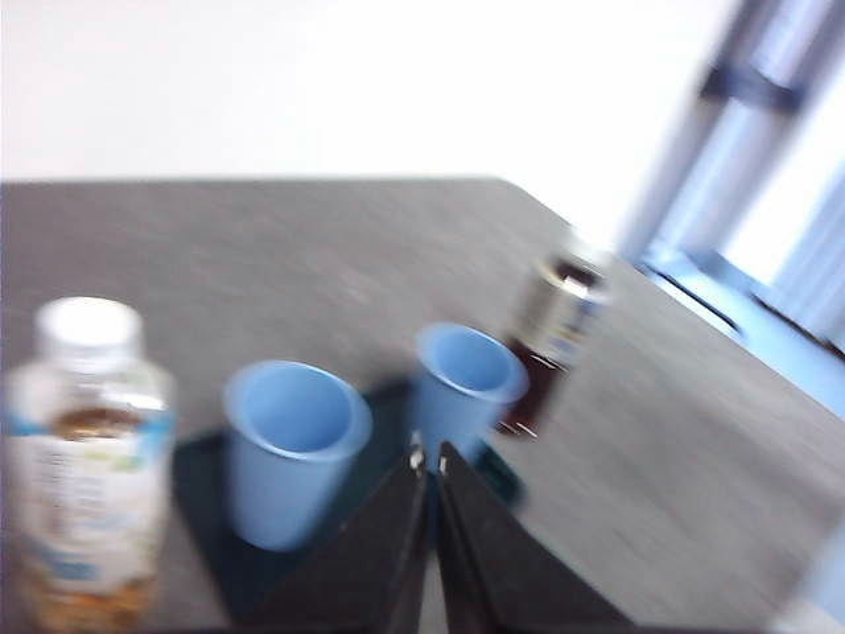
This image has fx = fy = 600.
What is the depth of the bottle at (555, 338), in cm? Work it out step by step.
True size ≈ 6.6 cm
Opposite edges: (516, 320), (582, 351)
Apparent size = √((582 − 516)² + (351 − 320)²) = 73 px
Depth = focal length × true size ÷ apparent size = 600 × 6.6 ÷ 73 = 54.2 cm
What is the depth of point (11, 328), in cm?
50.3
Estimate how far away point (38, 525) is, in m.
0.277
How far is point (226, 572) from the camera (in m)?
0.393
